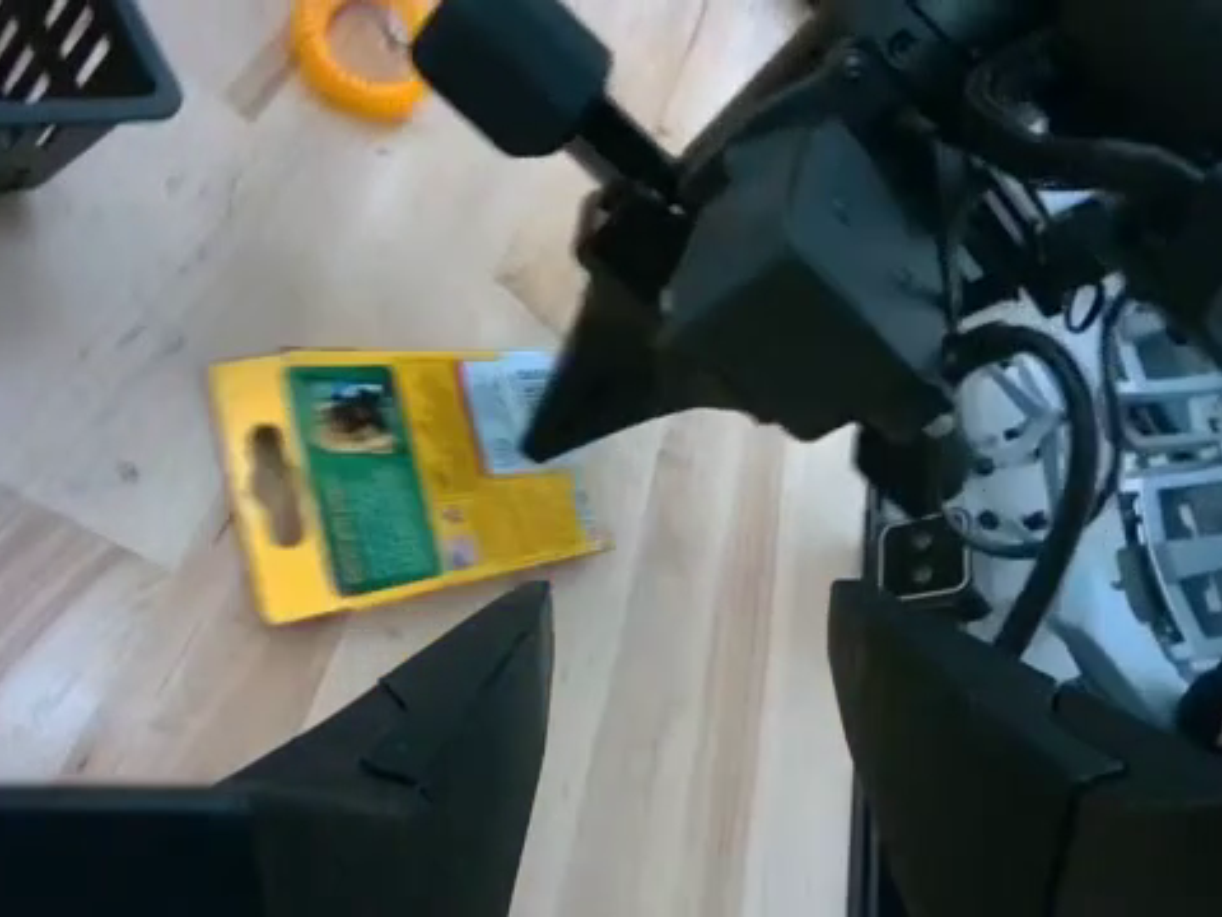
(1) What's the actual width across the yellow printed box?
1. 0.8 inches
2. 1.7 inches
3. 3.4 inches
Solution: 3. 3.4 inches
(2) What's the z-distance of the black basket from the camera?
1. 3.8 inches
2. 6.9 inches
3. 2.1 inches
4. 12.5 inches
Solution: 2. 6.9 inches
